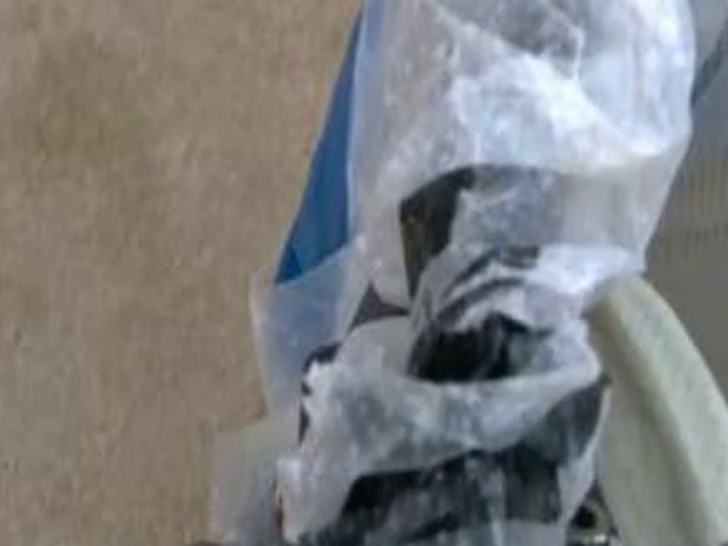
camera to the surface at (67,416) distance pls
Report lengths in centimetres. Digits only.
36.8

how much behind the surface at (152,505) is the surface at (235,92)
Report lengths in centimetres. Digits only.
7.7

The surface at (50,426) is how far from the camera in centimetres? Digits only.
36.4

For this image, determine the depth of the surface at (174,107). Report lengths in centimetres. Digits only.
43.1

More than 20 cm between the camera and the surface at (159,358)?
Yes

